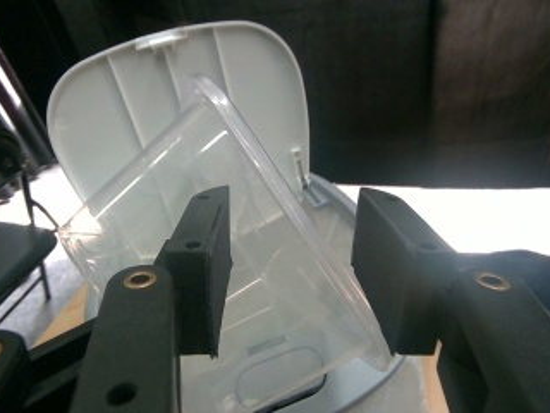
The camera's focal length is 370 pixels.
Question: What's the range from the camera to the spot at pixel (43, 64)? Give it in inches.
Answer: 47.2

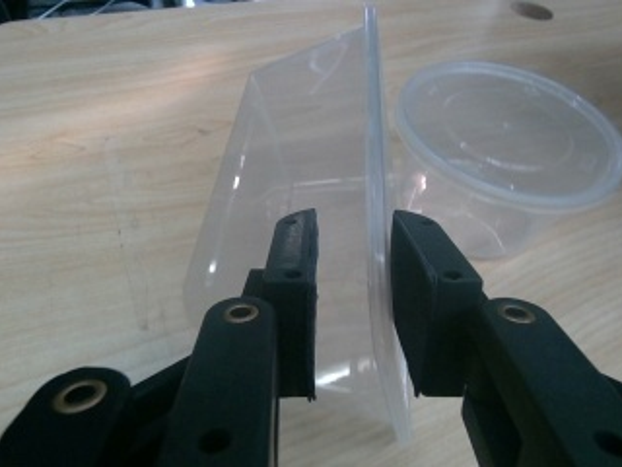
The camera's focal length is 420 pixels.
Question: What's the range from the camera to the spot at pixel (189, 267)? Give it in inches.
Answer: 9.0

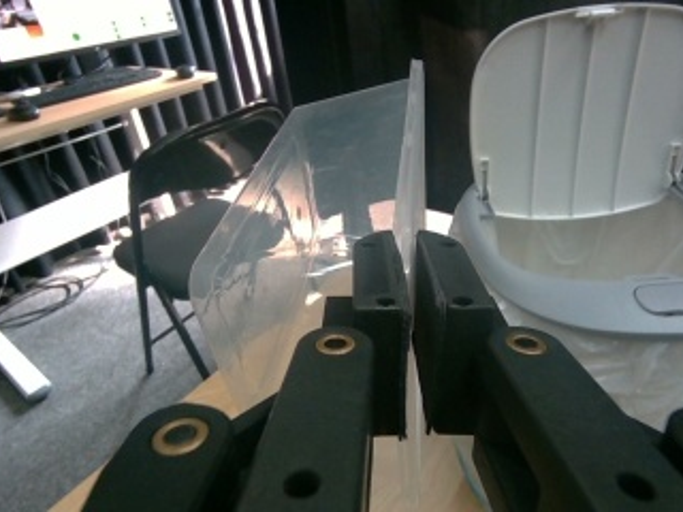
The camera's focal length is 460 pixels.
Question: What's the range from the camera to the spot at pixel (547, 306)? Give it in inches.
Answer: 9.7

